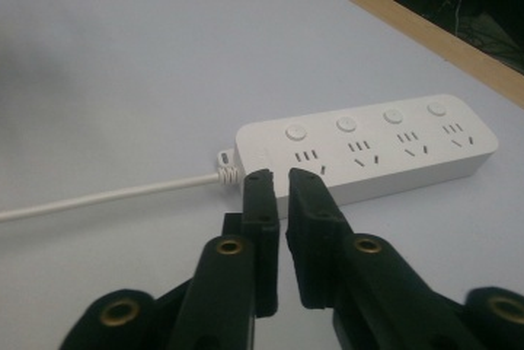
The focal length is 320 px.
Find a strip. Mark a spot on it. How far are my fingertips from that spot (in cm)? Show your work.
Where the fingertips would meet: at (270, 193), depth ≈ 11.2 cm
Strip: at (366, 150), depth ≈ 22.9 cm
Ahead = object depth - fingertip depth = 22.9 - 11.2 = 11.7 cm
Right of the fingertips ≈ 7.9 cm
Down from the fingertips ≈ -2.4 cm
Distance = √(ahead² + right² + down²) = √(11.7² + 7.9² + (-2.4)²) = 14.3 cm
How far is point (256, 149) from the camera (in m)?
0.223
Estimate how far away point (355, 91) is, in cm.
31.7
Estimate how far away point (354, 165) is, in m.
0.220
